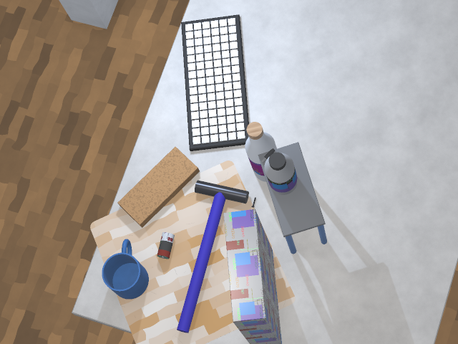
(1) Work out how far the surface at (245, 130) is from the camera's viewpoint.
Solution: Roughly 2.22 m.
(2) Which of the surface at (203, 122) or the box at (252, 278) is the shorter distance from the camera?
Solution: The box at (252, 278) is closer.
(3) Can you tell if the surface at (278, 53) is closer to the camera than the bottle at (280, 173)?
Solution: No.
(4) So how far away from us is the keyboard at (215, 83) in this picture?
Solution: It's 2.27 m away.
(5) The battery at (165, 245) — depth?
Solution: The depth is 2.15 m.
